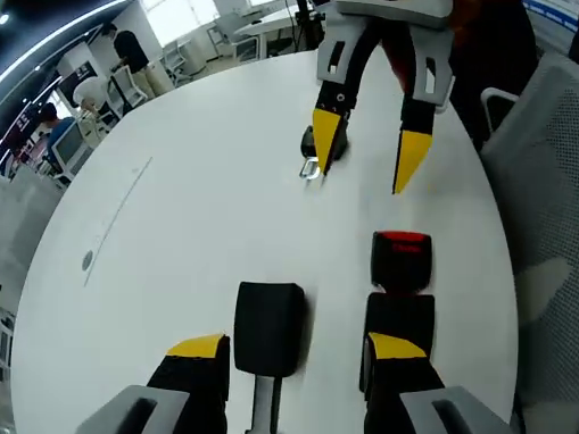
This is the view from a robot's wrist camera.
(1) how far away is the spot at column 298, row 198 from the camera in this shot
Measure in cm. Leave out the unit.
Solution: 26.3
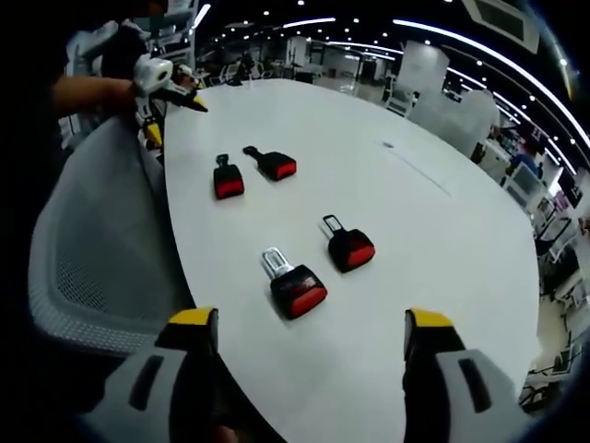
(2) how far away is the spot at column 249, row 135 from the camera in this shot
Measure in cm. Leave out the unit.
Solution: 49.0
